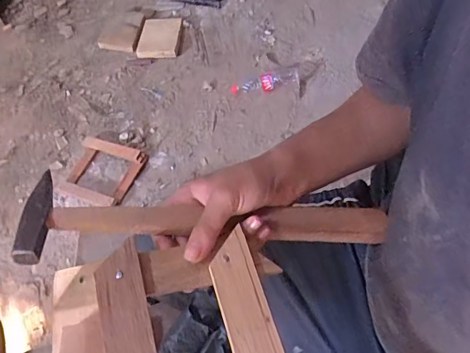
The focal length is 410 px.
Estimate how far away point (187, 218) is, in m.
0.356
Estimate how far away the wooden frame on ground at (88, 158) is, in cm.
133.1
